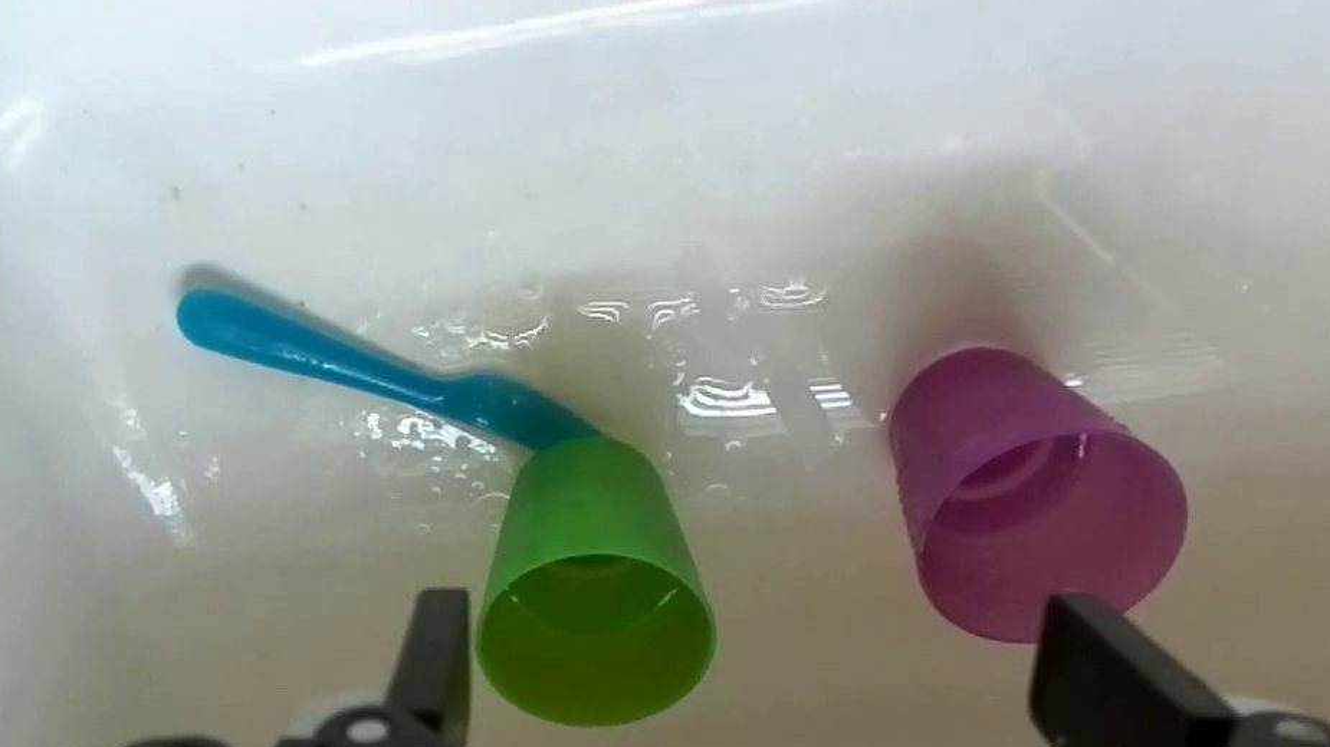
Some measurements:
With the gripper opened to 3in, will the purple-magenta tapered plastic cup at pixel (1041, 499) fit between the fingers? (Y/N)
N

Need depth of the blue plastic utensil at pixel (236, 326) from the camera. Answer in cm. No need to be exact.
36cm

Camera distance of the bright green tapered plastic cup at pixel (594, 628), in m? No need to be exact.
0.38m

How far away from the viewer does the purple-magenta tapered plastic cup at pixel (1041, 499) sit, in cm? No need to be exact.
37cm

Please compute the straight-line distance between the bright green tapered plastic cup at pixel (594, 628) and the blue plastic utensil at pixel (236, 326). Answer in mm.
162mm

